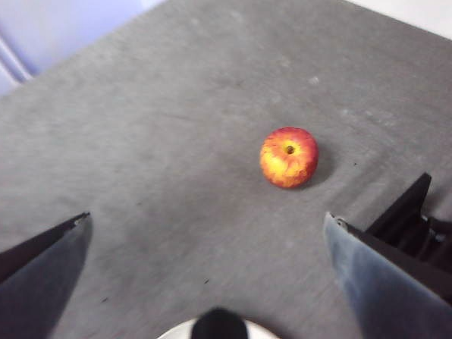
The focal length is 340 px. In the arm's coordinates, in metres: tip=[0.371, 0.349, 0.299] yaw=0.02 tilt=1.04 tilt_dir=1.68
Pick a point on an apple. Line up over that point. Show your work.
Apple: pixel (289, 153)
Going straight down, the gripper lands: below the picture
Offset right in the picture ≈ 0.058 m
Offset up in the picture ≈ 0.185 m
Picture right, in the arm's axes = (cos(yaw), sin(yaw)) = (cos(0.02), sin(0.02)) = (1.000, 0.020)
Picture up, in the arm's axes = (-sin(yaw), cos(yaw)) = (-0.020, 1.000)
Move = offset right × picture right + offset up × picture up = 0.058 × (1.000, 0.020) + 0.185 × (-0.020, 1.000) = (0.054, 0.186) m
Target = tip + move = (0.371, 0.349) + (0.054, 0.186) = (0.425, 0.535) m
Distance to move = √(0.054² + 0.186²) = 0.194 m
Lined up before moving (within 0.02 m)? 0.194 ≥ 0.02, so no
